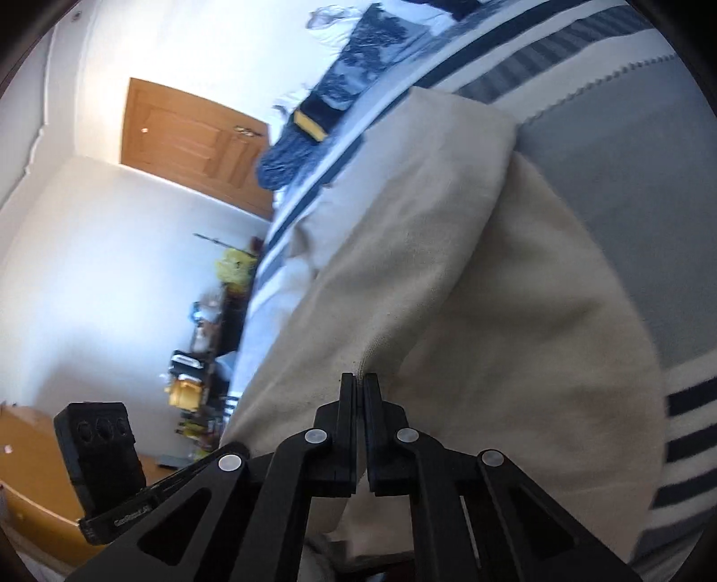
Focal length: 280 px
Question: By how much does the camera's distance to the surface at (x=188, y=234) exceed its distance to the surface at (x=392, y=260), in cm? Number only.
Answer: 191.9

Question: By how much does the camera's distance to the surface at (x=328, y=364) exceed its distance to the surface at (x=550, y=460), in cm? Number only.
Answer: 6.1

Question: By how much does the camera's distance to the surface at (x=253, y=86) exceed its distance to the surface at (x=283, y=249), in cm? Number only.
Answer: 61.8

